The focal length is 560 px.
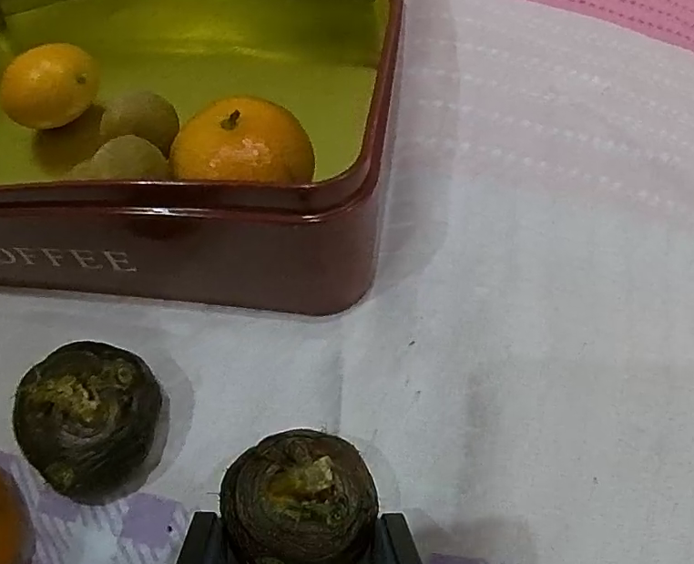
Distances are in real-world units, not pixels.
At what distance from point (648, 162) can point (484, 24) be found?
0.093 meters

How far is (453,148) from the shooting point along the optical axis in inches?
7.31

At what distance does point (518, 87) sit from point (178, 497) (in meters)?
0.186

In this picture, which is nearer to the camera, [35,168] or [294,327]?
[294,327]

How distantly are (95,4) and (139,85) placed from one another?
0.091 meters

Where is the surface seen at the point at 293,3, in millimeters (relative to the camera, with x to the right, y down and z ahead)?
(-21, -129, 235)

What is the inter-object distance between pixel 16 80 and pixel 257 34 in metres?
0.100

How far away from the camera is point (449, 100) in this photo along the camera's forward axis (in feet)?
0.649

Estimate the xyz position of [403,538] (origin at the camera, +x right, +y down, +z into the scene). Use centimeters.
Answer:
(1.2, 4.9, 10.0)

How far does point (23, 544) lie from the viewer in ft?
0.391

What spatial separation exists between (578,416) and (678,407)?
34 millimetres

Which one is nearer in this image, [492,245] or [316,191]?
[316,191]

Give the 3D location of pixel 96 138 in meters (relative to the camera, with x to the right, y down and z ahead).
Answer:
(-0.092, -0.058, 0.194)

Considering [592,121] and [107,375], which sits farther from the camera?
[592,121]

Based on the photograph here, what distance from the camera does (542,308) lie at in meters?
0.154

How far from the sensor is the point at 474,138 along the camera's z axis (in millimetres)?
188

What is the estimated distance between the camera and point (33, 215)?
0.123 metres

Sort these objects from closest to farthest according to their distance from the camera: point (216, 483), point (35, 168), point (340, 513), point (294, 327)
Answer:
point (340, 513), point (216, 483), point (294, 327), point (35, 168)

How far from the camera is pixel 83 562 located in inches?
4.64

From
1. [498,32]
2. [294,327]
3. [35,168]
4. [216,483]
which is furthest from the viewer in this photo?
[498,32]

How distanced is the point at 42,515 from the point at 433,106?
18.2 centimetres

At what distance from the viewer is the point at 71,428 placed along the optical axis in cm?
11.5

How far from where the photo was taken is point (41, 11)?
0.253 m
